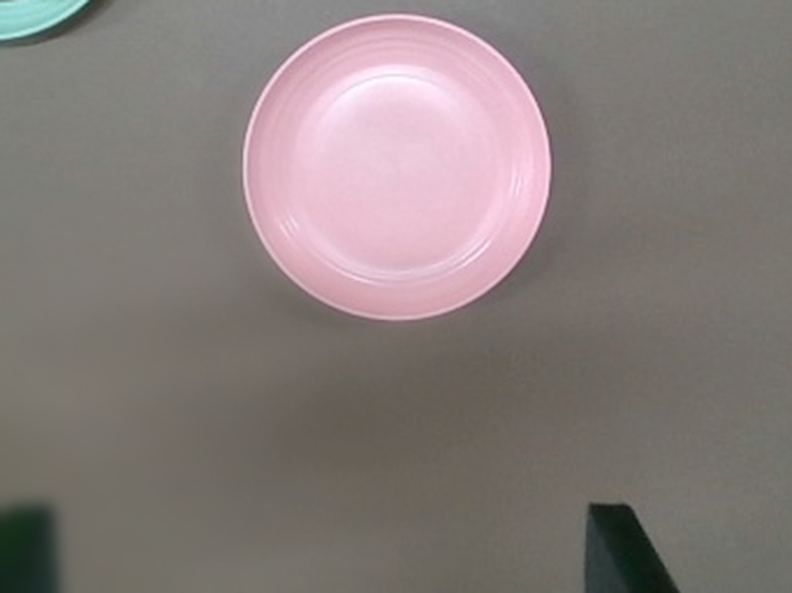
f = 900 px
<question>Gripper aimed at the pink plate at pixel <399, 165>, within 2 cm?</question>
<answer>no</answer>
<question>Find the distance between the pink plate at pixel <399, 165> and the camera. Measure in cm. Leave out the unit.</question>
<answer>59.3</answer>
